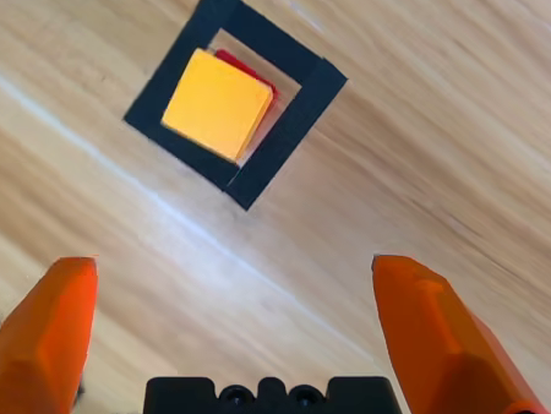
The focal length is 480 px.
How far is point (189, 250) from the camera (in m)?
0.32
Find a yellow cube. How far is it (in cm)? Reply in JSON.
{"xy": [218, 107], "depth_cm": 22.7}
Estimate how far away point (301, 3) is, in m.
0.29
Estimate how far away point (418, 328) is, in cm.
11.5
